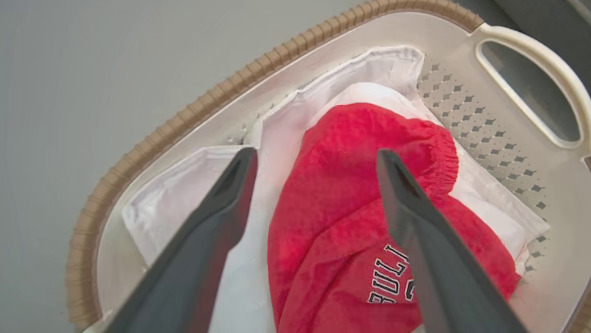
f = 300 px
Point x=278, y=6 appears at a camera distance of 12.7 in.
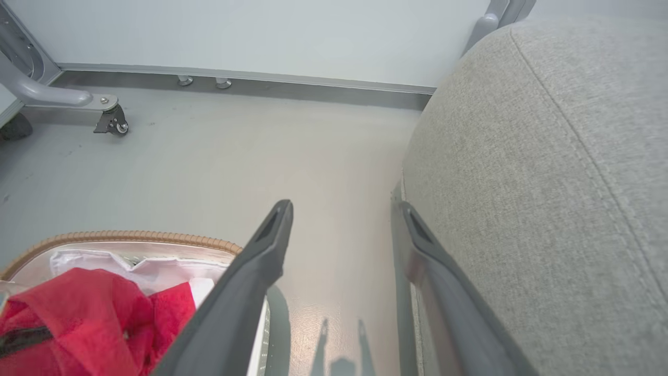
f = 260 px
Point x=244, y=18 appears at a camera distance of 17.5 in.
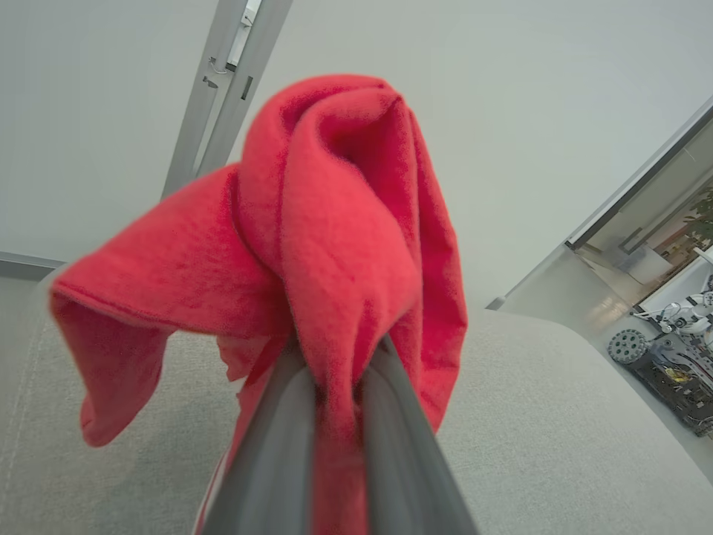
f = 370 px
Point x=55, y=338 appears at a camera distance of 9.8 in.
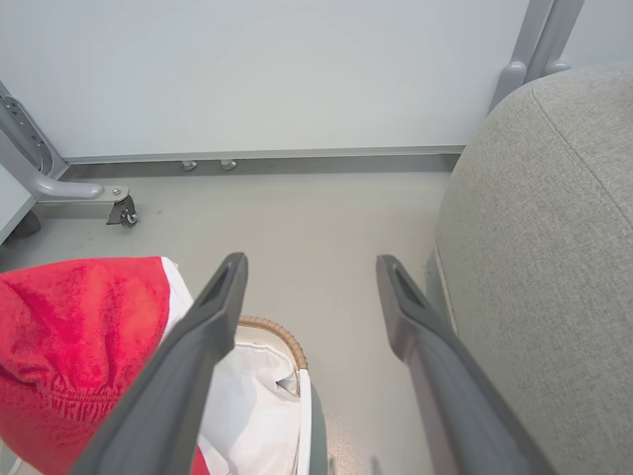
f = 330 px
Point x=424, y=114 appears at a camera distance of 22.4 in.
